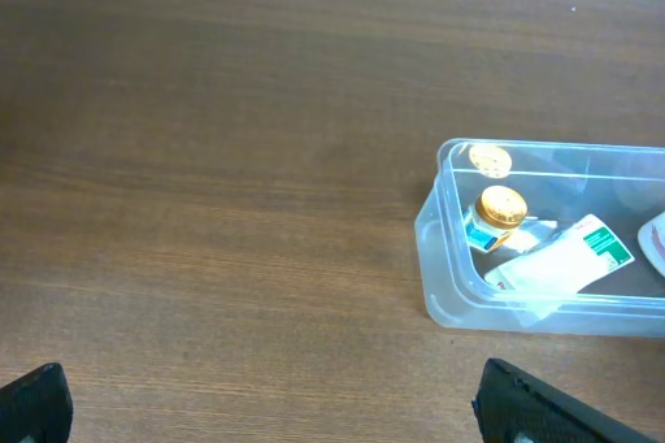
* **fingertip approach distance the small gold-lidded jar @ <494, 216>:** 10.0 in
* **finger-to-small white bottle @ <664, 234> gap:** 17.3 in
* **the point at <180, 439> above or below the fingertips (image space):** below
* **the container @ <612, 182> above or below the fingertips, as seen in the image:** above
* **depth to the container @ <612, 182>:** 14.1 in
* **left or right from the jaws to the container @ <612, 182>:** right
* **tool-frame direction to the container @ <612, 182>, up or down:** down
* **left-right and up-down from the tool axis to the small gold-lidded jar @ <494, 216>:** 7.1 in right / 2.7 in down
